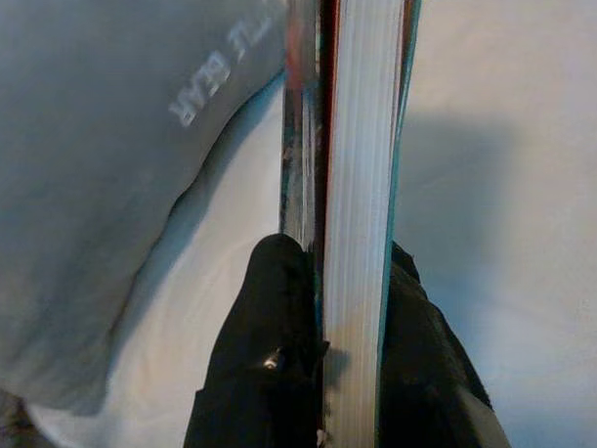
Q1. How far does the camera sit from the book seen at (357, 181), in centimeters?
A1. 6.2 cm

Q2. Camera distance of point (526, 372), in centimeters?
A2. 19.1 cm

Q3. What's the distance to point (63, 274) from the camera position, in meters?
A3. 0.261 m

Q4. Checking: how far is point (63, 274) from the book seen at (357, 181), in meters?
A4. 0.261 m

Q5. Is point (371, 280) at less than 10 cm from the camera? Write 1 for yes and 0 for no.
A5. 1

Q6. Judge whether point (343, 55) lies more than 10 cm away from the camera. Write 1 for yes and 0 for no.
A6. 0

